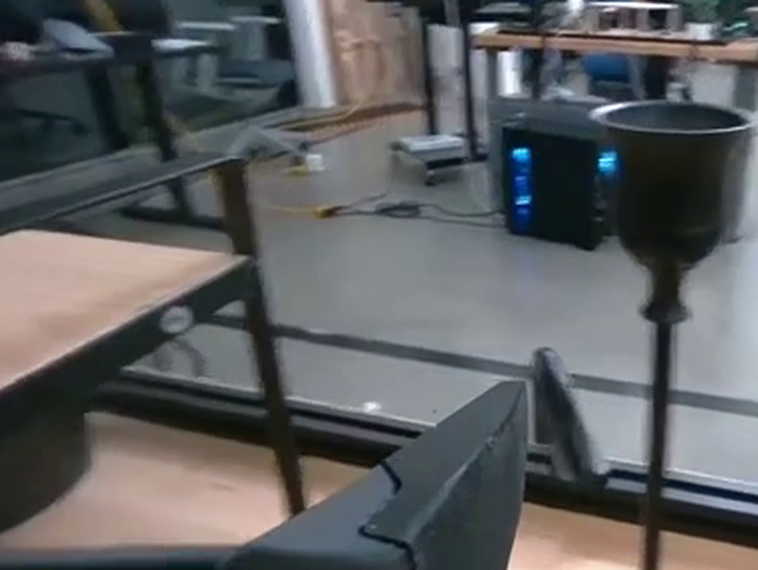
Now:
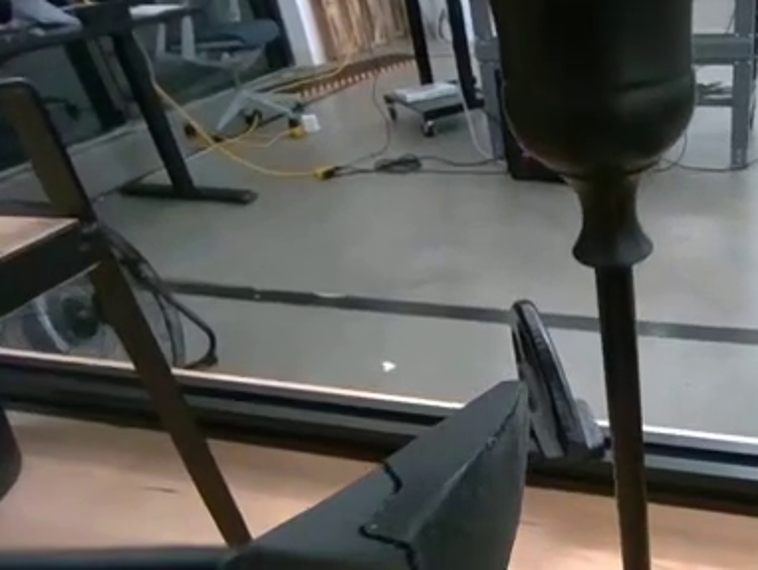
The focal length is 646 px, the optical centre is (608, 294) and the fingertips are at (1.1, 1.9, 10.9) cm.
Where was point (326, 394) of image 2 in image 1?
[339, 411]
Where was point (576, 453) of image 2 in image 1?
[585, 479]
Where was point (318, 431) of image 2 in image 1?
[331, 440]
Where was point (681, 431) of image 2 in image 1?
[674, 469]
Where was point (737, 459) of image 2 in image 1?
[720, 494]
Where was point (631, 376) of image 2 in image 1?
[662, 413]
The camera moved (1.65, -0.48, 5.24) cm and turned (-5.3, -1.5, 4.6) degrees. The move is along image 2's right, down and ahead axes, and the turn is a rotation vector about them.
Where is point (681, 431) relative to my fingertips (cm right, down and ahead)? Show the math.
In image 1: (674, 469)
Lens distortion: small
With the camera's turn undone = (674, 469) rotated by (5.3, 1.5, -4.6) degrees = (701, 400)
Parallax in y = 400 − 431 = -31 px
Pixels from centre = 400 − 294 = 106 px
Depth = (focal length × move down − pixels from centre × move ahead) / parallax = (646 × (-0.48) − 106 × 5.24) / (-31) = (-310.08 − 555.44) / (-31) = -865.52 / (-31) = 27.9 cm
Right of the camera = (x − centre x) × depth / focal length = (681 − 608) × 27.9 / 646 = 3.2 cm
Down from the camera = (y − centre y) × depth / focal length = (431 − 294) × 27.9 / 646 = 5.9 cm
From the fingertips = (right, down, depth) − fingertips = (3.2, 5.9, 27.9) − (1.1, 1.9, 10.9) = (2.1, 4.0, 17.0) cm
Would closing now pinch that exact spot? no
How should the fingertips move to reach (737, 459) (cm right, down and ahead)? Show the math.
In image 1: (720, 494)
Lens distortion: small
With the camera's turn undone = (720, 494) rotated by (5.3, 1.5, -4.6) degrees = (748, 421)
Parallax in y = 421 − 459 = -38 px
Pixels from centre = 421 − 294 = 127 px
Depth = (focal length × move down − pixels from centre × move ahead) / parallax = (646 × (-0.48) − 127 × 5.24) / (-38) = (-310.08 − 665.48) / (-38) = -975.56 / (-38) = 25.7 cm
Right of the camera = (x − centre x) × depth / focal length = (737 − 608) × 25.7 / 646 = 5.1 cm
Down from the camera = (y − centre y) × depth / focal length = (459 − 294) × 25.7 / 646 = 6.6 cm
From the fingertips = (right, down, depth) − fingertips = (5.1, 6.6, 25.7) − (1.1, 1.9, 10.9) = (4.0, 4.7, 14.8) cm
Would closing now pinch that exact spot? no
